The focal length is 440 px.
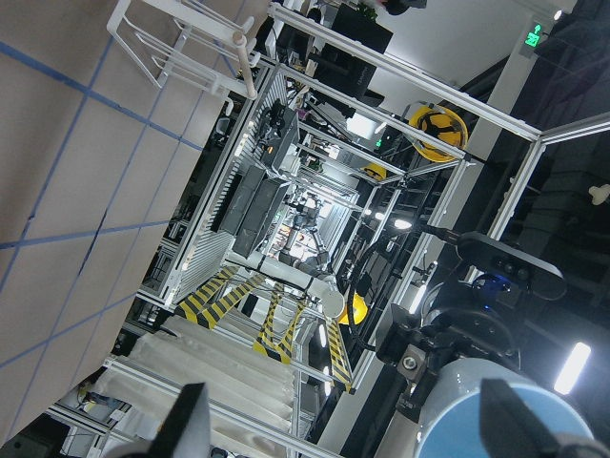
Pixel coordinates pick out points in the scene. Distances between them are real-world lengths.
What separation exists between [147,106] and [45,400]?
720 millimetres

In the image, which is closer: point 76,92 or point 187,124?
point 76,92

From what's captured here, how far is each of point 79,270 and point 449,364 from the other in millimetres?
805

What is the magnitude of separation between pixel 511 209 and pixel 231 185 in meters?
1.213

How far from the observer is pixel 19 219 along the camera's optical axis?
2.008ft

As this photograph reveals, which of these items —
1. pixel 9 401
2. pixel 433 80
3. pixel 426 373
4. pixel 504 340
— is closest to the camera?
pixel 426 373

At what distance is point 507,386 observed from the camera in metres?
0.135

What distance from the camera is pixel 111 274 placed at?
1072 millimetres

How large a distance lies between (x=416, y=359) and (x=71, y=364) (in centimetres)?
106.7

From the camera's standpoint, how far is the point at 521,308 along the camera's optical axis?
35.7cm

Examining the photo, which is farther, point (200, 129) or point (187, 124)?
point (200, 129)

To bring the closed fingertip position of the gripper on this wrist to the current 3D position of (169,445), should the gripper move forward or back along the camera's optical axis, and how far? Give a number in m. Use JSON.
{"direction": "back", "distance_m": 0.049}

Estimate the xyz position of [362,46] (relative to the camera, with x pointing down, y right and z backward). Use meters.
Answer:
(-0.545, 0.163, -1.307)

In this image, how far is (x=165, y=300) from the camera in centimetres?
192.2

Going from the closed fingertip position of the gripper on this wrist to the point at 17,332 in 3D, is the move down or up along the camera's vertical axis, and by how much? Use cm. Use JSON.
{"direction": "down", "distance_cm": 11.5}

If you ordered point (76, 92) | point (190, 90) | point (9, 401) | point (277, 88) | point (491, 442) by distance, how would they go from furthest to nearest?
point (277, 88) > point (190, 90) > point (9, 401) > point (76, 92) > point (491, 442)

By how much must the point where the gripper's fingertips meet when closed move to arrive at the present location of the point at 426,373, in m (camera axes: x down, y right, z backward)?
(0.029, 0.060, -0.108)

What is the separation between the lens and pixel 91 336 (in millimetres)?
1131

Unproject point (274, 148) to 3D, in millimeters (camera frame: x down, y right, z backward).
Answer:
(-462, -189, -2478)

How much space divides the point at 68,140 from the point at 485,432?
0.670m

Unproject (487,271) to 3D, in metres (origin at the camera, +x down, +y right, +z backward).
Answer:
(0.034, 0.149, -0.366)

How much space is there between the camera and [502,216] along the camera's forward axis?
4.214ft

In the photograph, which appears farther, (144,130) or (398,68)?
(398,68)

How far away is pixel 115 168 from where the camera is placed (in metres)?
0.829

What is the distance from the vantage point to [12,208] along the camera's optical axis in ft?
1.922

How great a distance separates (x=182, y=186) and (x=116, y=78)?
2.079 feet

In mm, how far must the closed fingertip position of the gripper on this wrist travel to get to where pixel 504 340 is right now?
218
